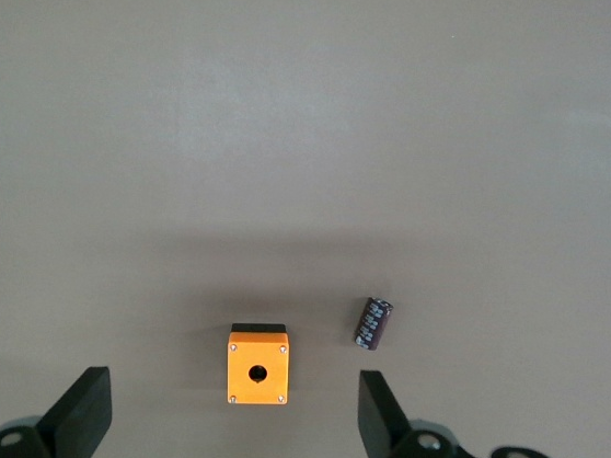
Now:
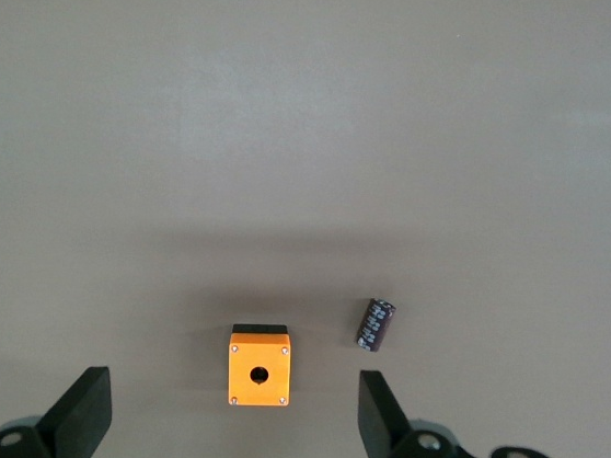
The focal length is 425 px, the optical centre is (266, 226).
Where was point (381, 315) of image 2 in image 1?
[379, 313]
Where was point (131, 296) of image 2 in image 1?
[131, 296]
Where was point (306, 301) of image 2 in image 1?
[304, 300]
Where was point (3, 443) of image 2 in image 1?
on the gripper
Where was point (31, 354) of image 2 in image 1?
[31, 354]
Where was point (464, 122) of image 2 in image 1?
[460, 121]
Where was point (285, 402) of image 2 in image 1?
[283, 401]
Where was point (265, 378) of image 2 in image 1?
[264, 377]
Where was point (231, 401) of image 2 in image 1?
[230, 400]
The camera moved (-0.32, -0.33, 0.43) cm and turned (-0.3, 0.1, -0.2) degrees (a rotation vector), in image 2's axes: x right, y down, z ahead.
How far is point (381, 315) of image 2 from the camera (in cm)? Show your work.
Same point in image 1: (379, 313)
Lens distortion: small
Corrected for the turn = (379, 313) rotated by (0.3, -0.1, 0.2) degrees = (378, 311)
Disparity in y = 311 - 315 = -4 px, too small to triangulate
Depth ≈ 53.0 cm
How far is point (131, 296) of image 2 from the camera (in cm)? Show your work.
Same point in image 1: (131, 296)
Lens distortion: small
Corrected for the turn = (131, 296) rotated by (0.3, -0.1, 0.2) degrees = (130, 293)
Disparity in y = 293 - 296 = -3 px, too small to triangulate
Depth ≈ 54.7 cm
